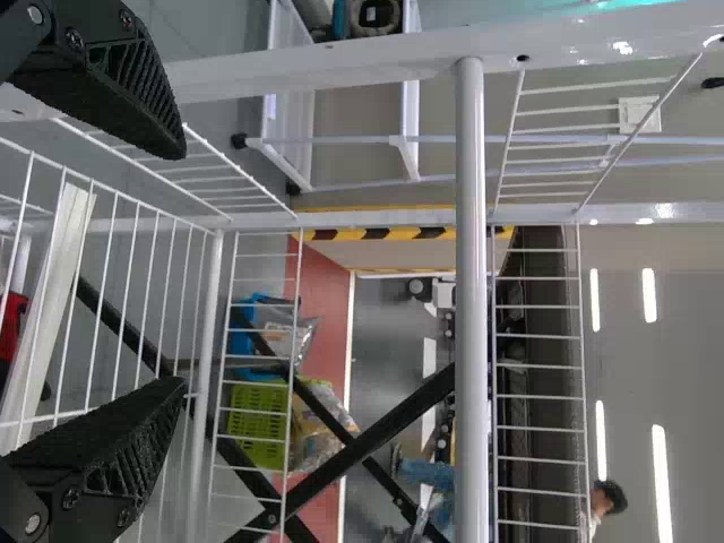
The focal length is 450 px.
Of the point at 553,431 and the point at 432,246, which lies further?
the point at 432,246

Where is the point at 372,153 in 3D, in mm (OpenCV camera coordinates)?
(41, -403, 1572)

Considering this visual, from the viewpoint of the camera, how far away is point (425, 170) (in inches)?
59.58

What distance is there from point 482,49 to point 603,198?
1.382 metres

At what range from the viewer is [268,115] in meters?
1.399

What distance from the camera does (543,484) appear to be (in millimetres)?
360

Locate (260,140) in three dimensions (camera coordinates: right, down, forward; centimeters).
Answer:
(-27.9, -35.1, 123.3)

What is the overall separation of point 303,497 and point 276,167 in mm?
1170

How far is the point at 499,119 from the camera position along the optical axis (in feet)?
4.884

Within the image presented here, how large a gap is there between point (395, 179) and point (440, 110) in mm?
293

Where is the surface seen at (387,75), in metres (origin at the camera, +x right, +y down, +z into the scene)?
(0.012, -0.085, 0.196)

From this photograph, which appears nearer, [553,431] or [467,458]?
[467,458]

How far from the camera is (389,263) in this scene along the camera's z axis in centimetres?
204.6

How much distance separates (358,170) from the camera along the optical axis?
1.574 meters

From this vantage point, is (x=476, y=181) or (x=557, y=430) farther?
(x=557, y=430)

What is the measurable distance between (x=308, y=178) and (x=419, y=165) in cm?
39.2

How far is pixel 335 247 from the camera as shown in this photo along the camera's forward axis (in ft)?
5.857

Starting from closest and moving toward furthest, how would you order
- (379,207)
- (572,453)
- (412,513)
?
1. (572,453)
2. (412,513)
3. (379,207)

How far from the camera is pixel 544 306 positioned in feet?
1.290

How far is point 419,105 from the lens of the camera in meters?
1.568

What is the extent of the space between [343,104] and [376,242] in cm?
52.6

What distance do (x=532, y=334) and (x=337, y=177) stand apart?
127.6 centimetres

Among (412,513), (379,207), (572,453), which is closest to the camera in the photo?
(572,453)
